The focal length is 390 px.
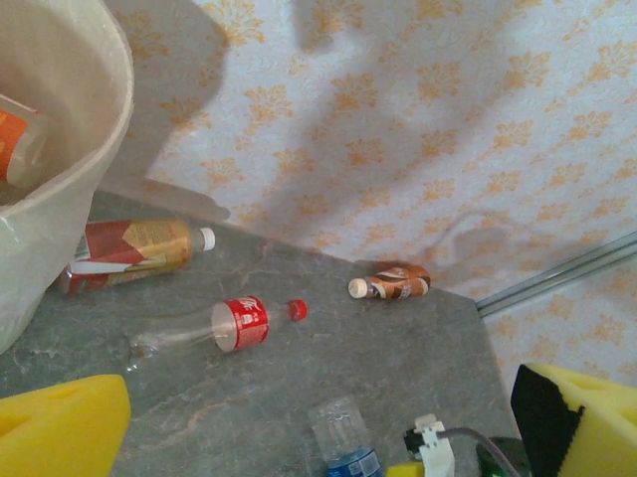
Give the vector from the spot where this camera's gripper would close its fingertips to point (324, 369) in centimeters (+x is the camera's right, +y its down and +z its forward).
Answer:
(1.5, 15.7, 48.4)

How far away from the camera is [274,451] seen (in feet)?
1.553

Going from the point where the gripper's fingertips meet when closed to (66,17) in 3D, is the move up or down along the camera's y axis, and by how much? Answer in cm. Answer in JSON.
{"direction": "up", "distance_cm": 18.5}

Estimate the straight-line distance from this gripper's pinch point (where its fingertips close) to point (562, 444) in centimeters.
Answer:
5.1

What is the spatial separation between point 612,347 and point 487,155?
0.478m

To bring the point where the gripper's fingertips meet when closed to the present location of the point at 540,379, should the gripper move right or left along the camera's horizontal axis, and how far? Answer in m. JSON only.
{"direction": "right", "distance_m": 0.047}

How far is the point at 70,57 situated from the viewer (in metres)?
0.277

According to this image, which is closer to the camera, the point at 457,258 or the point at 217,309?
the point at 217,309

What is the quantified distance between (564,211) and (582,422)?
0.691 metres

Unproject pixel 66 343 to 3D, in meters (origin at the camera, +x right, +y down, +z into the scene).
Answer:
(-0.258, 0.108, 0.404)

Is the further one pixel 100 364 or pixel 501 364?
pixel 501 364

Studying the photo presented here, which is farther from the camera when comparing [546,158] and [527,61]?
[546,158]

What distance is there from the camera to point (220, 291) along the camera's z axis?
540mm

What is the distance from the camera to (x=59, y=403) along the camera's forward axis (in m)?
0.075

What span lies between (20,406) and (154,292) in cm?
43.7

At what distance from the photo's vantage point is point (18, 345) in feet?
1.248

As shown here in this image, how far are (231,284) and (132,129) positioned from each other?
23.8 centimetres

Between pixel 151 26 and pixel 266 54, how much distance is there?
108 mm

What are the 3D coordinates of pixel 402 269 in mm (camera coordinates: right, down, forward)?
(164, 56, 722)

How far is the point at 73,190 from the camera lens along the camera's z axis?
0.183m

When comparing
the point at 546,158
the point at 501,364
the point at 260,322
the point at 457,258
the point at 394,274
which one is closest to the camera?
the point at 260,322

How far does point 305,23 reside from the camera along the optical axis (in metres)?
0.366

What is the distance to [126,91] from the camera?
22.2cm

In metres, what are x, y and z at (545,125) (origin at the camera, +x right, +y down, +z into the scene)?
(0.293, -0.144, 0.490)

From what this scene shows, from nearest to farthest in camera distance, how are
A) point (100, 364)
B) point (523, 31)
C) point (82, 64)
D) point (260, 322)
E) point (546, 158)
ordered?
point (82, 64) → point (523, 31) → point (100, 364) → point (260, 322) → point (546, 158)

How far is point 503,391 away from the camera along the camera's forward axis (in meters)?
0.808

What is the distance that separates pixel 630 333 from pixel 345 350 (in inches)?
20.58
